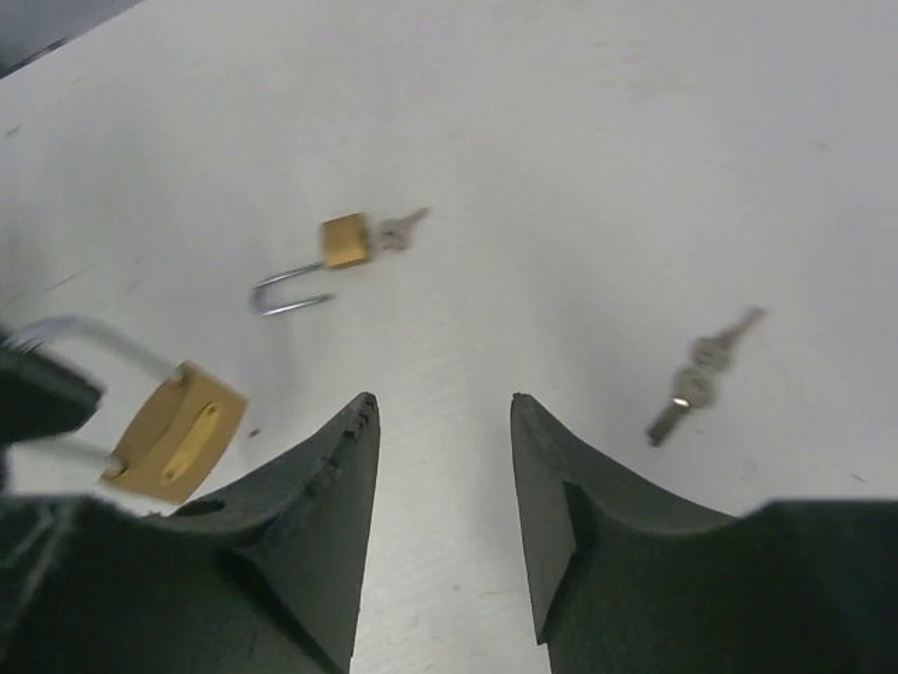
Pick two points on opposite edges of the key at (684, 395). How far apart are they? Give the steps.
Actual size ≈ 3.8 cm
Edges: (652, 422), (711, 374)
Size in pixels = √((711 − 652)² + (422 − 374)²) = 76 px
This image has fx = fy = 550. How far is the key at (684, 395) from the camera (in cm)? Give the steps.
Distance = focal length × actual size / size in pixels = 550 × 3.8 / 76 = 27.5 cm
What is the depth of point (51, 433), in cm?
16.4
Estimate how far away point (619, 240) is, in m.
0.302
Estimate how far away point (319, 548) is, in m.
0.080
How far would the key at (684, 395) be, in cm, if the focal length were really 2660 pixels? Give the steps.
Distance = focal length × actual size / size in pixels = 2660 × 3.8 / 76 = 133.0 cm
